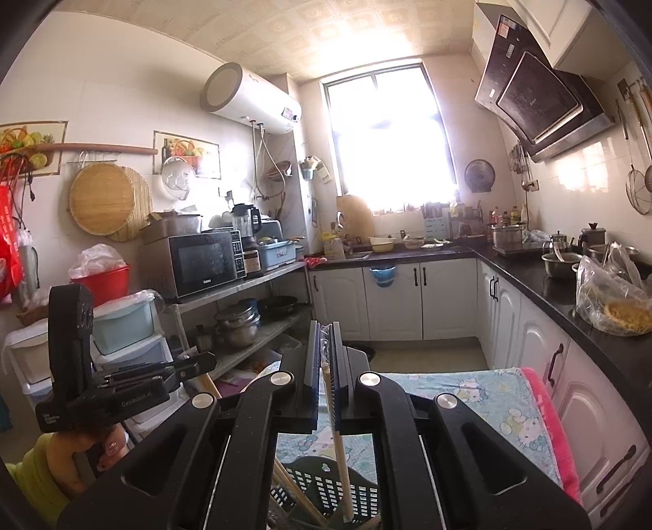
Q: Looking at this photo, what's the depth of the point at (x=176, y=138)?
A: 1.24 m
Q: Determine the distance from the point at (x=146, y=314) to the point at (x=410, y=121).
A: 2.53 m
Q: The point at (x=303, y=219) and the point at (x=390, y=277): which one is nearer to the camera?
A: the point at (x=390, y=277)
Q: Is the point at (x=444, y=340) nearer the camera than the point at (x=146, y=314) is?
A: nope
